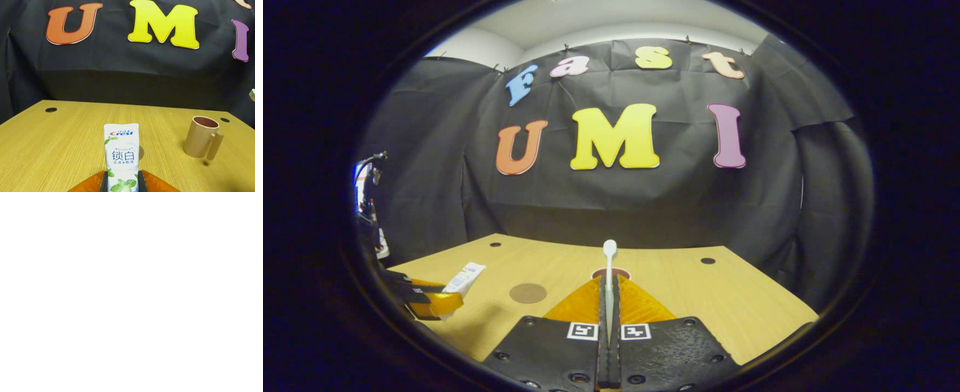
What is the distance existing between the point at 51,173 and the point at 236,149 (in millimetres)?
515

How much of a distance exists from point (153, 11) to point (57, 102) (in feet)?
2.249

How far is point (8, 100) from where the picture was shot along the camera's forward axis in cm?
52.5

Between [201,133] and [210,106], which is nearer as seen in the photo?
[201,133]

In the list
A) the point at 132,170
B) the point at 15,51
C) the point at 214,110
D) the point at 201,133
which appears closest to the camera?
the point at 132,170

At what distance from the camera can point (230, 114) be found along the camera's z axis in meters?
0.673

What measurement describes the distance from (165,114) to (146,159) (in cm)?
34.7

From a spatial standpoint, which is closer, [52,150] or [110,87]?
[52,150]

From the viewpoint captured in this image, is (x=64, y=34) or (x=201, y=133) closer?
(x=201, y=133)

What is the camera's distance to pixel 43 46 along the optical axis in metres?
0.574

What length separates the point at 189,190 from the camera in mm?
185

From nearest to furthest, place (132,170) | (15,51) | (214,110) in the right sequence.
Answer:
(132,170) < (15,51) < (214,110)

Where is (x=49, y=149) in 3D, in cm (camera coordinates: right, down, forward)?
(-19.2, 14.2, 28.0)

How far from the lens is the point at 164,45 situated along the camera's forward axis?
1.971 feet

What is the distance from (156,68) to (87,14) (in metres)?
0.452

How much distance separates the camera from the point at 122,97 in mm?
665

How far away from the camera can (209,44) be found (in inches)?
23.12

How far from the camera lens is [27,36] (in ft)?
1.715

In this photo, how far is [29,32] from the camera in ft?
1.710

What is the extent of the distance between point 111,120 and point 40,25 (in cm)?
67.0

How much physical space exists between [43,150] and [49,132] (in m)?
0.095

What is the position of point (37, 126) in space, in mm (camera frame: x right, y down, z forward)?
(-298, 105, 383)

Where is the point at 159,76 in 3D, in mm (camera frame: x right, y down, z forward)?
(147, -106, 630)
